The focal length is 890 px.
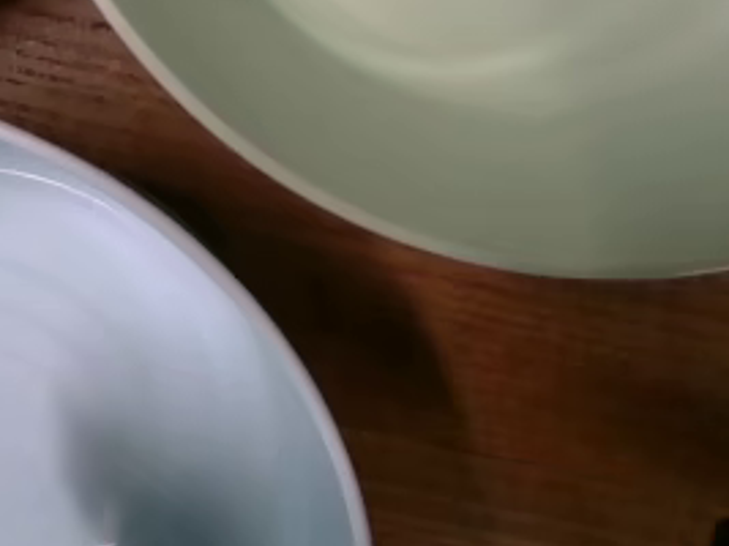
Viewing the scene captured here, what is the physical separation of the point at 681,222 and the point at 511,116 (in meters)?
0.04

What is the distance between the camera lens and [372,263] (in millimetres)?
139

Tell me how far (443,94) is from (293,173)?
51 mm

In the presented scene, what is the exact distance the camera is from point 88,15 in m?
0.12

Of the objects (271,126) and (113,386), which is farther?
(113,386)

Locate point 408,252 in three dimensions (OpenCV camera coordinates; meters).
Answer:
(0.006, -0.003, 0.139)

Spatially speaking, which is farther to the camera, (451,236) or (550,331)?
(550,331)

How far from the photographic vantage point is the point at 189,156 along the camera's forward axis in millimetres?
132

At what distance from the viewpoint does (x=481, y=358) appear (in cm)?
14.4

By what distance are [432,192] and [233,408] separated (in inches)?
2.34

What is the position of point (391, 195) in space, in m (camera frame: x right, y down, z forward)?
(0.003, -0.008, 0.094)

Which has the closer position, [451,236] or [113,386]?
[451,236]

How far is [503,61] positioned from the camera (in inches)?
5.13

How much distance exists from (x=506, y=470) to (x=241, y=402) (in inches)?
1.79

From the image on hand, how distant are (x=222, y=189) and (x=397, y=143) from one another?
0.03 metres

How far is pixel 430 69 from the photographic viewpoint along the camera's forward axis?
0.425 ft

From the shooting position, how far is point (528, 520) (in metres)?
0.15

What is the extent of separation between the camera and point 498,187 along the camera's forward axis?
0.348 feet

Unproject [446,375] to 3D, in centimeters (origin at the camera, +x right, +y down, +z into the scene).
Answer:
(1.3, 1.6, 14.5)

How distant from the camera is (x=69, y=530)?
0.489 ft
